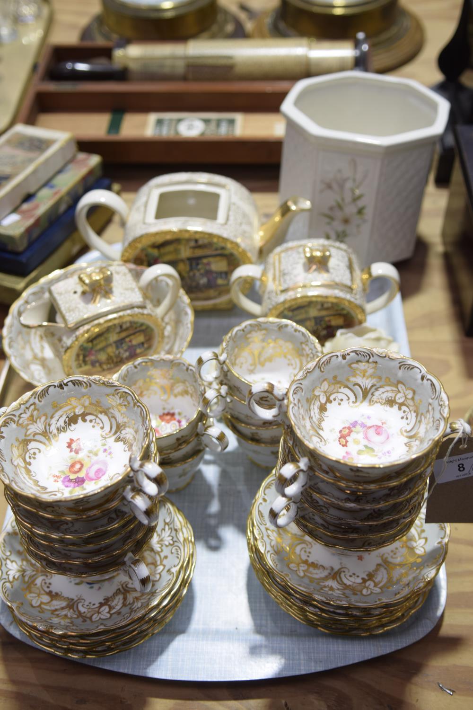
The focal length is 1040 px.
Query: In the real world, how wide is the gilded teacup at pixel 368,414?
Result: About 97 mm across.
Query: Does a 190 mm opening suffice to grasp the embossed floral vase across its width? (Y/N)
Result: Y
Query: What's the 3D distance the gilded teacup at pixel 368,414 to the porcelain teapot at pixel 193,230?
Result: Somewhere around 262 mm.
